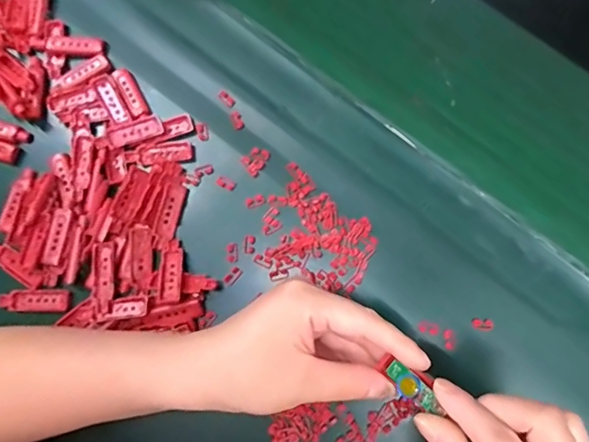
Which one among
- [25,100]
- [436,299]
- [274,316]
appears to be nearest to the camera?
[274,316]

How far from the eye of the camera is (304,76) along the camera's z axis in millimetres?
393

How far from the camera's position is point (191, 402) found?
0.847 ft

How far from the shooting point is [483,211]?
0.35 meters

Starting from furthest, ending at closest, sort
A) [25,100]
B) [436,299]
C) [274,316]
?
[25,100], [436,299], [274,316]

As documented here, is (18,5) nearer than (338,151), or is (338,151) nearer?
(338,151)

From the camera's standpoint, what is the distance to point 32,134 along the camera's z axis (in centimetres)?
43.2

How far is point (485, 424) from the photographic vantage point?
0.679 feet

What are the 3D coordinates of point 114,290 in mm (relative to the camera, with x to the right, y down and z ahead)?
(-136, 55, 382)

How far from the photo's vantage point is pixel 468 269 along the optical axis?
0.36 meters

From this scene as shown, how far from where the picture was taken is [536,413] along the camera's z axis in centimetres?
20.5

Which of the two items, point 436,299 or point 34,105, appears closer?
point 436,299

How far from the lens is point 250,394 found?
0.826ft

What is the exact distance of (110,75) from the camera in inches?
16.32

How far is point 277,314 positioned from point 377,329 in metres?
0.06

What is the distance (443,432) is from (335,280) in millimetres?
157

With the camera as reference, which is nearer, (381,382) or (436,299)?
(381,382)

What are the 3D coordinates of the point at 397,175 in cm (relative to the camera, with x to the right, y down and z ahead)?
(8.9, -3.8, 37.2)

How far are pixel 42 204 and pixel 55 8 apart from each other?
0.612 feet

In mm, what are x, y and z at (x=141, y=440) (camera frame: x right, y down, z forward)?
(-112, 167, 368)

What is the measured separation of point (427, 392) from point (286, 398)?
0.08 m

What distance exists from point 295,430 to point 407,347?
13.9 cm

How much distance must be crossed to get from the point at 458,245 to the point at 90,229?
0.29 metres
